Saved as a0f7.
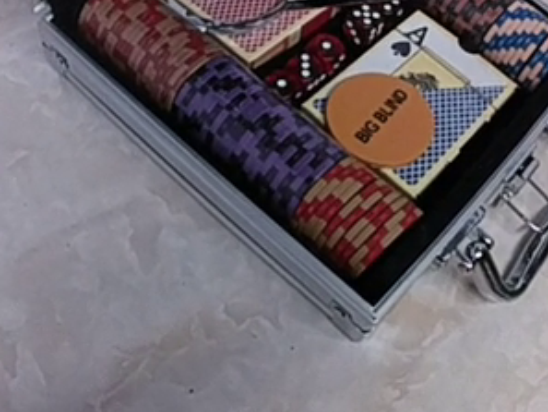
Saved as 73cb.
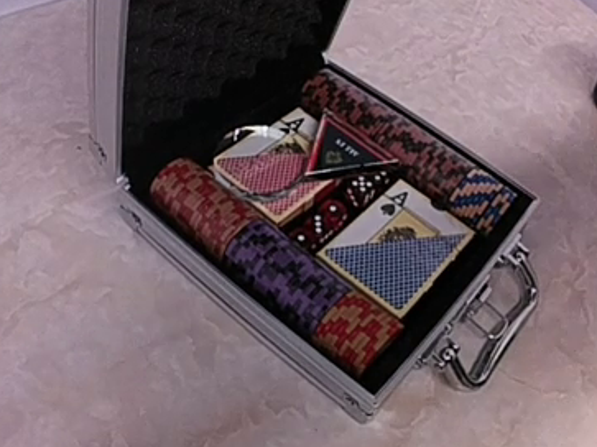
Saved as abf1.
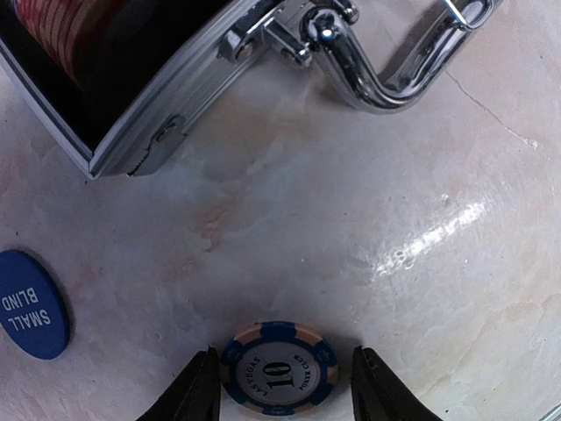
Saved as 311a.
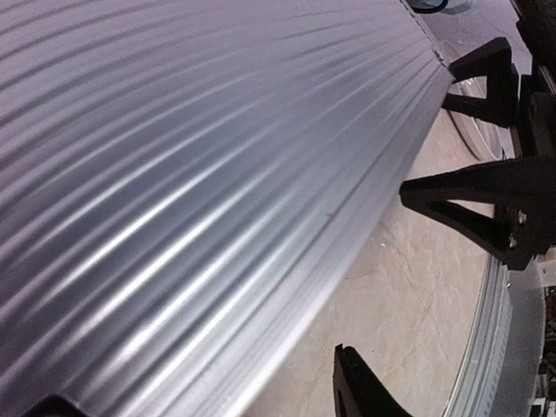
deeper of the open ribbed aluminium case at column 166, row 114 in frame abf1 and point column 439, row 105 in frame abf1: point column 439, row 105 in frame abf1
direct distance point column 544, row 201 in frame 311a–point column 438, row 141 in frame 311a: 7.7 inches
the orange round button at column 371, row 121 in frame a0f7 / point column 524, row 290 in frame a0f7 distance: 4.1 inches
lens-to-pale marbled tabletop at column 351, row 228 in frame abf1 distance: 3.5 inches
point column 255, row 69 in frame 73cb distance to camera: 16.4 inches
